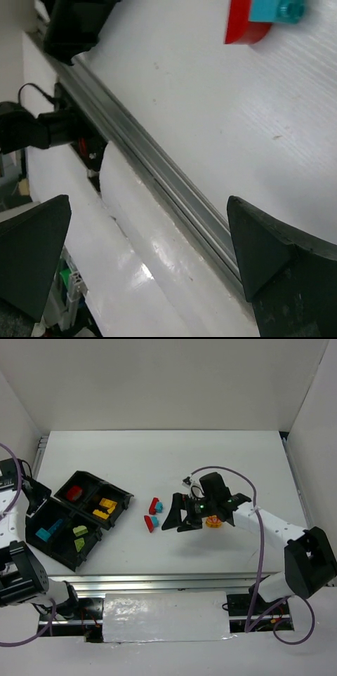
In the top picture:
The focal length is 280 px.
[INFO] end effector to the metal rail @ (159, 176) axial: 15.4 cm
